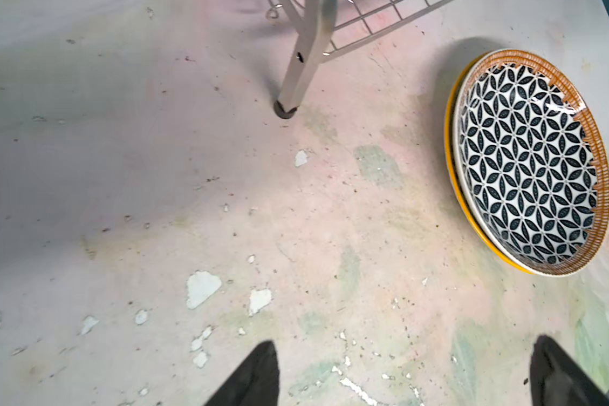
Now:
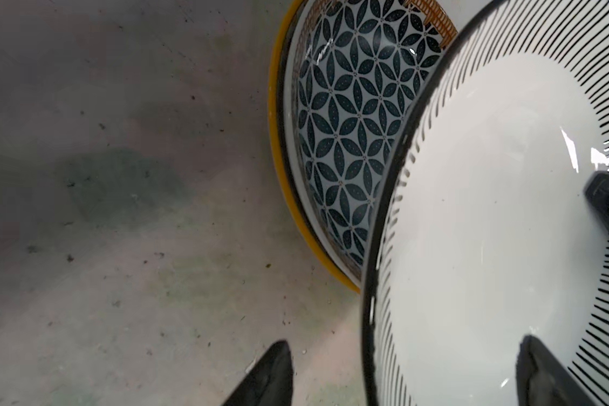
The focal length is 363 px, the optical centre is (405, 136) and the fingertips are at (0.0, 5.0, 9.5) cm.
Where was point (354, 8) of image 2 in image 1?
[496, 76]
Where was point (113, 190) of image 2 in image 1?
[371, 164]
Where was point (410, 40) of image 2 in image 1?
[537, 97]
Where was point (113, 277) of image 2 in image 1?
[369, 205]
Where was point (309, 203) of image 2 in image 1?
[467, 190]
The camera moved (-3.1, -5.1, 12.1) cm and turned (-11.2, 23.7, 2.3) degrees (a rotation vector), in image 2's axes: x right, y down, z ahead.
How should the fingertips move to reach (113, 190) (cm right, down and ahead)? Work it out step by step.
Same point in image 1: (371, 164)
Lens distortion: small
With the camera's turn undone = (371, 164) rotated by (11.2, -23.7, -2.3) degrees = (202, 96)
Disparity in y = 96 - 190 = -94 px
Pixels from centre = 96 - 136 = -40 px
Depth = (focal length * move down - pixels from centre * move ahead) / disparity = (363 * (-5.1) - (-40) * 12.1) / (-94) = (-1851.3 - (-484)) / (-94) = -1367.3 / (-94) = 14.5 cm
Right of the camera ≈ -11.7 cm
Down from the camera ≈ 2.0 cm
Offset = (right, down, depth) - fingertips = (-11.7, 2.0, 14.5) - (0.0, 5.0, 9.5) = (-11.7, -3.0, 5.0) cm
Between the fingers? no
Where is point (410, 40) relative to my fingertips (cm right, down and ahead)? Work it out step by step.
Same point in image 1: (537, 97)
Lens distortion: small
With the camera's turn undone = (537, 97) rotated by (11.2, -23.7, -2.3) degrees = (380, 24)
Disparity in x = 380 - 410 = -30 px
Pixels from centre = 380 - 405 = -25 px
Depth = (focal length * move right - pixels from centre * move ahead) / disparity = (363 * (-3.1) - (-25) * 12.1) / (-30) = (-1125.3 - (-302.5)) / (-30) = -822.8 / (-30) = 27.4 cm
Right of the camera ≈ 0.3 cm
Down from the camera ≈ -6.8 cm
Offset = (right, down, depth) - fingertips = (0.3, -6.8, 27.4) - (0.0, 5.0, 9.5) = (0.3, -11.8, 17.9) cm
Between the fingers? no
